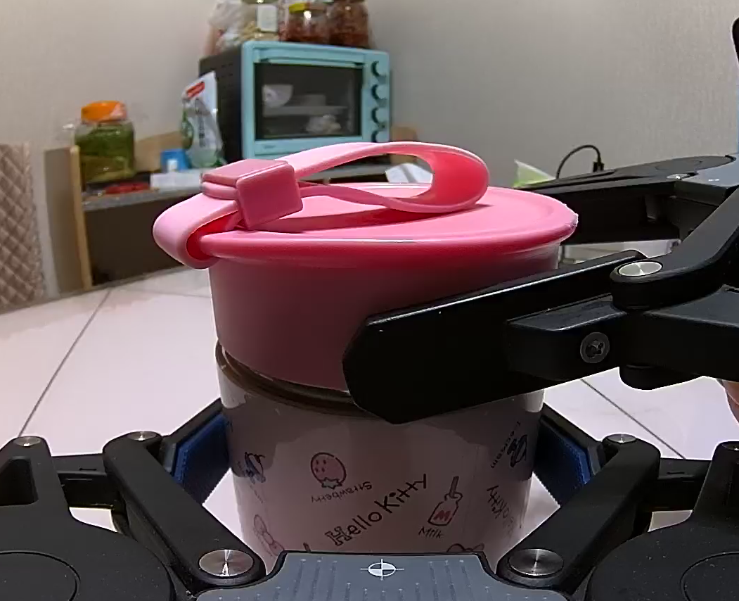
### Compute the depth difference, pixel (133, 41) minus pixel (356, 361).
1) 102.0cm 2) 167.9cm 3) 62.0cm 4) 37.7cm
1

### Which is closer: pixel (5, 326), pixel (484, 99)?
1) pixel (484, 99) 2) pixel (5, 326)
2

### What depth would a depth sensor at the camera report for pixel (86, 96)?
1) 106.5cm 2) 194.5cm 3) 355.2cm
1

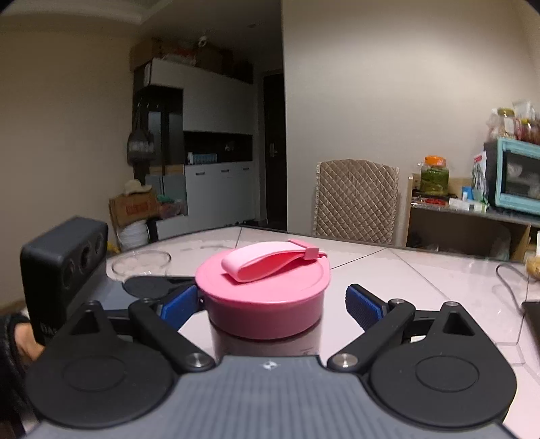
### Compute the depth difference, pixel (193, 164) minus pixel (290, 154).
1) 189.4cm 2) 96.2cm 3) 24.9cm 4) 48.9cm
2

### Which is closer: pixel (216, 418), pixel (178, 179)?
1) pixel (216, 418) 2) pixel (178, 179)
1

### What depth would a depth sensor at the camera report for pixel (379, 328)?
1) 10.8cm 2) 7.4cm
2

